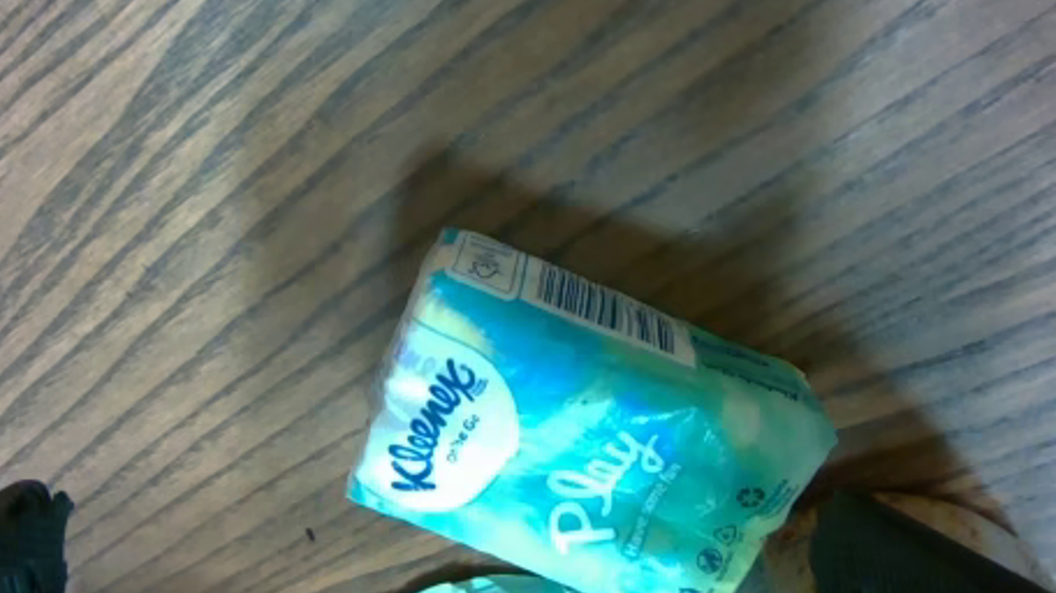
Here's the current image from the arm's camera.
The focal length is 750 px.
To fit around the mint-green crinkled plastic packet at (x=594, y=441), the fingers should spread seven centimetres.
